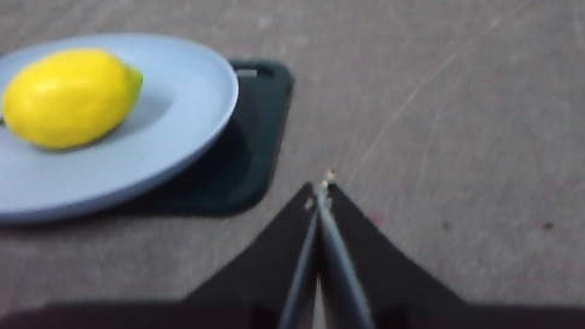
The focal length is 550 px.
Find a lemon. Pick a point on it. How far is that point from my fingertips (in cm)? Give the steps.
Where the fingertips would meet: pixel (323, 222), depth: about 12.3 cm
Lemon: pixel (70, 98), depth: about 31.4 cm
Forward = object depth - fingertip depth = 31.4 - 12.3 = 19.1 cm
Right of the fingertips: about -14.3 cm
Down from the fingertips: about -2.6 cm
Straight-line distance = sqrt(forward^2 + right^2 + down^2) = sqrt(19.1^2 + (-14.3)^2 + (-2.6)^2) = 24.0 cm
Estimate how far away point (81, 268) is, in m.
0.274
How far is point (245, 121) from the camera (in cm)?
36.8
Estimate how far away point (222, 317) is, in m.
0.056
